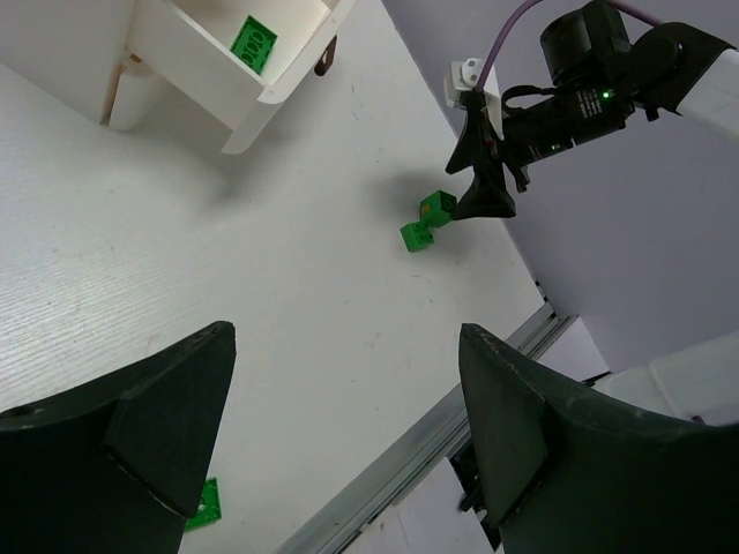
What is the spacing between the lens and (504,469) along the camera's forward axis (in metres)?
0.101

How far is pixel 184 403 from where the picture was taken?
0.107 m

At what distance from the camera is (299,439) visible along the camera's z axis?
16.58 inches

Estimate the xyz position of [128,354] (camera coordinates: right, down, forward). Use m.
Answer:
(-0.186, 0.059, 0.362)

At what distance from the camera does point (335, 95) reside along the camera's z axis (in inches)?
23.29

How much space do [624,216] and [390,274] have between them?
0.370 metres

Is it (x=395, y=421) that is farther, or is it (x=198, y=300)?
(x=395, y=421)

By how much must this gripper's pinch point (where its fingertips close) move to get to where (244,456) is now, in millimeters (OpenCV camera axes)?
(-95, 134, 239)

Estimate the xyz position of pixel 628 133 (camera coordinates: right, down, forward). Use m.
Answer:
(0.364, -0.201, 0.609)

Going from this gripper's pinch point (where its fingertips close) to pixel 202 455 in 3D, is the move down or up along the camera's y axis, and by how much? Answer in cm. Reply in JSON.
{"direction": "down", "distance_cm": 3.0}

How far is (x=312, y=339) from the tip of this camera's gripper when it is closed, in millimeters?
317

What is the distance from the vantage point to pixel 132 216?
0.396m

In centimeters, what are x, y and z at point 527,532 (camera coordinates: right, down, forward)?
(3.2, 4.9, 8.7)

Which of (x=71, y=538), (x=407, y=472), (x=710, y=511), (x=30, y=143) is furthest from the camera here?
(x=407, y=472)

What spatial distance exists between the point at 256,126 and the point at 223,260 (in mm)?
136

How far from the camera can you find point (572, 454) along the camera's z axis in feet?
0.224

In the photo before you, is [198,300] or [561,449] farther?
[198,300]

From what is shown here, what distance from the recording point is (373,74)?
0.651 meters

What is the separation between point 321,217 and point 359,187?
0.258 feet

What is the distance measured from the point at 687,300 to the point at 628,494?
722 mm

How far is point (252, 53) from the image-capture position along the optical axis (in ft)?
1.337

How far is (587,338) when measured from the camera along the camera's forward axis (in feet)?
2.447

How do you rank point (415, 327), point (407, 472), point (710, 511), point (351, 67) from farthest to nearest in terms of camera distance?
point (351, 67) → point (415, 327) → point (407, 472) → point (710, 511)

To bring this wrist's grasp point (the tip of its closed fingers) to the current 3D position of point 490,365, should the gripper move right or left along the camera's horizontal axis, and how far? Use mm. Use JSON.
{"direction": "right", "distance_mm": 37}

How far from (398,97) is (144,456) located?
26.15 inches

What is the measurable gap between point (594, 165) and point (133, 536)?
2.351 feet
